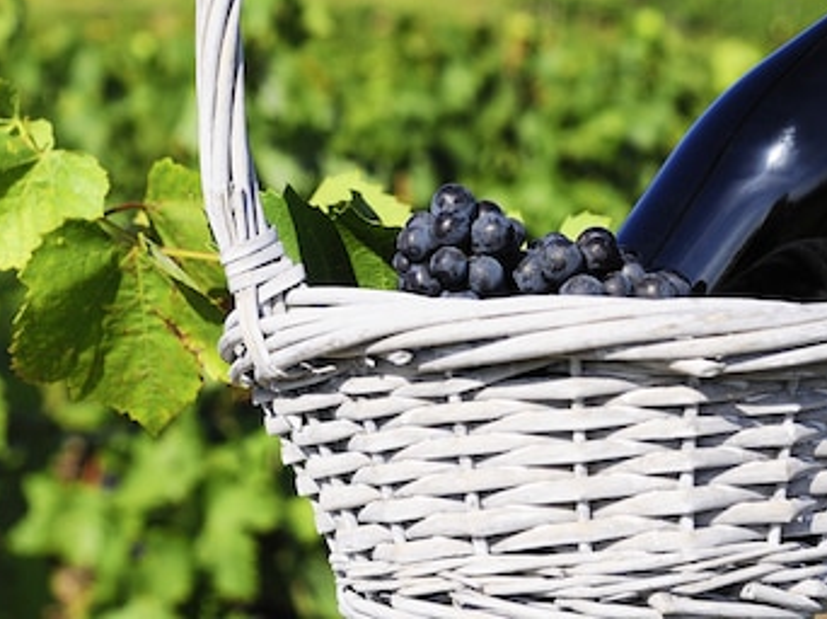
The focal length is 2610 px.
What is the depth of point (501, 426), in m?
0.98
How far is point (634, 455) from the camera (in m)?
0.98
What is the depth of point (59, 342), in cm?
99.2
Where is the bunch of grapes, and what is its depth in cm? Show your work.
Location: (511, 257)
Edges: (400, 240), (692, 288)
Apparent size = √((692 - 400)² + (288 - 240)²) = 296 px
Physical size ≈ 11.2 cm
Depth = focal length × physical size / apparent size = 2610 × 11.2 / 296 = 98.8 cm
